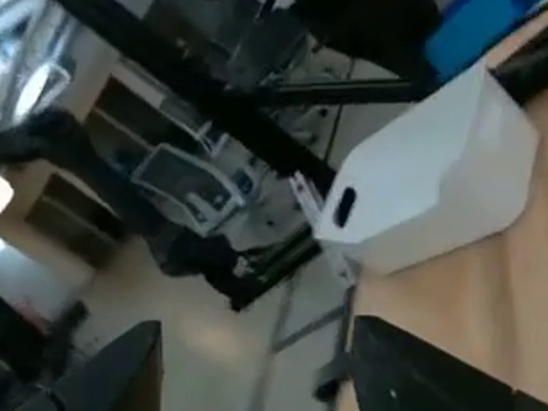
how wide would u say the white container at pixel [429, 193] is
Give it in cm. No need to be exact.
20
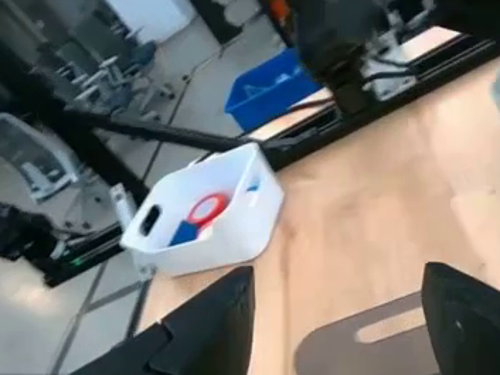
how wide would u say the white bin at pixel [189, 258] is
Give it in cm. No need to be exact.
22
